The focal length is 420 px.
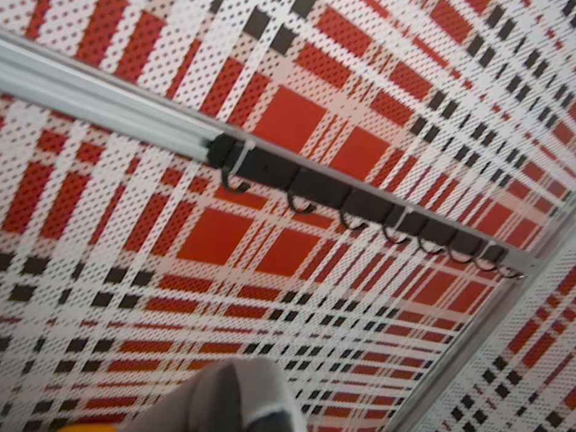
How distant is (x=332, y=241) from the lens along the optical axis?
575 mm

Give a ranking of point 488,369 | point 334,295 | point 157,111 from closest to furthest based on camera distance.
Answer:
point 157,111, point 334,295, point 488,369

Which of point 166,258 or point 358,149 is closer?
point 166,258

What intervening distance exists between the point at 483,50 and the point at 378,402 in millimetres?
702

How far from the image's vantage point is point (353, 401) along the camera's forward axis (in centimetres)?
89.6

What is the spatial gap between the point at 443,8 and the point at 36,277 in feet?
1.555

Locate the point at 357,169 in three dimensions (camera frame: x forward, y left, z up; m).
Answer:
(0.506, -0.079, 0.055)

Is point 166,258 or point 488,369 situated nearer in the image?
point 166,258

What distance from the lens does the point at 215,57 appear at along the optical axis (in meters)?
0.331

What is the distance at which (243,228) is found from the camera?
0.479 meters

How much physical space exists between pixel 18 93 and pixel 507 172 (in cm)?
65.9

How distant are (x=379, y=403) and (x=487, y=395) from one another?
0.208m

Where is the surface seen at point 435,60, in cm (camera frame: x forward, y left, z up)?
(45.8, -15.9, 16.1)

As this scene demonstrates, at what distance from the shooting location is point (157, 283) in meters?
0.469

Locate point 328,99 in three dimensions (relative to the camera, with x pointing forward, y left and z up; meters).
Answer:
(0.419, -0.039, 0.113)

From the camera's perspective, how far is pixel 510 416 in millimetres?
890

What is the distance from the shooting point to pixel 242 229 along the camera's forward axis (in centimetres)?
47.9

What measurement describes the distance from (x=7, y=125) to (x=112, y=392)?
38.0 centimetres

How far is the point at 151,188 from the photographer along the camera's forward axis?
383 mm

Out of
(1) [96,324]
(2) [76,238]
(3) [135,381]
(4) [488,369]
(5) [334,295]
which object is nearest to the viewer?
(2) [76,238]

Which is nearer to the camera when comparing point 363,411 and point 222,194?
point 222,194

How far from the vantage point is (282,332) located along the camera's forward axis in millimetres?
659

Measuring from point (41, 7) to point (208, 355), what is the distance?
1.551 feet
